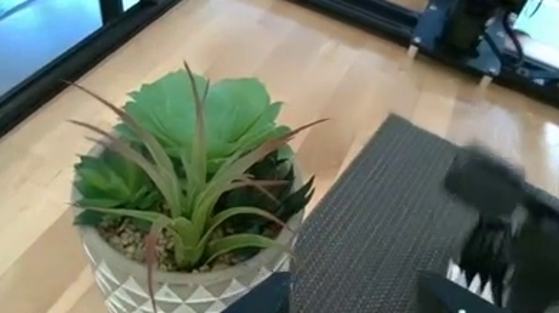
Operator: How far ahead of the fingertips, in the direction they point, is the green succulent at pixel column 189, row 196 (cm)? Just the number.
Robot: 13.3
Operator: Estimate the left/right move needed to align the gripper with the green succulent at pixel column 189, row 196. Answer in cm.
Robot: 6.8 to the left
